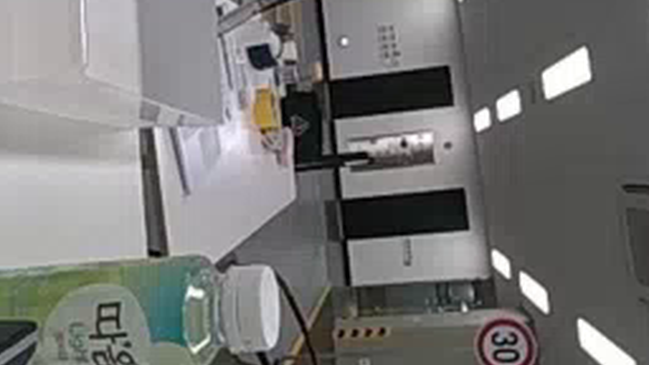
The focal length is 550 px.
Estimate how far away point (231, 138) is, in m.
1.255
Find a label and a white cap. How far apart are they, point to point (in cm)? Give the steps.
Label: at (95, 330), depth ≈ 25.2 cm
White cap: at (252, 307), depth ≈ 25.3 cm
Offset in the image plane ≈ 7.3 cm
Depth offset = 25.3 − 25.2 = 0.1 cm
Straight-line distance = √(offset in the image plane² + depth offset²) = √(7.3² + 0.1²) = 7.3 cm
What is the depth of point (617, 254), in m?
3.937
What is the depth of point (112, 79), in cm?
51.6
